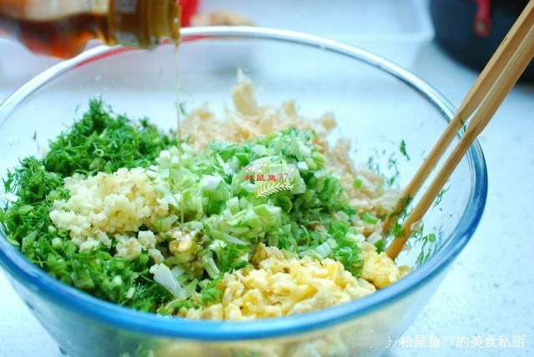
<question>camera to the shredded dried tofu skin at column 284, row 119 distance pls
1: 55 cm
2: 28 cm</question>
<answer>1</answer>
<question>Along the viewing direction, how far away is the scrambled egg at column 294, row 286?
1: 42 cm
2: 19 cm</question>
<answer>1</answer>
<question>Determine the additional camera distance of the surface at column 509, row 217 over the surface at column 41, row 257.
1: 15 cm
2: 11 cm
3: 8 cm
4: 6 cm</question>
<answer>1</answer>
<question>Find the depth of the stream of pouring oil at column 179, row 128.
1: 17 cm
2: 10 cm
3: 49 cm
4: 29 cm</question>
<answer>3</answer>
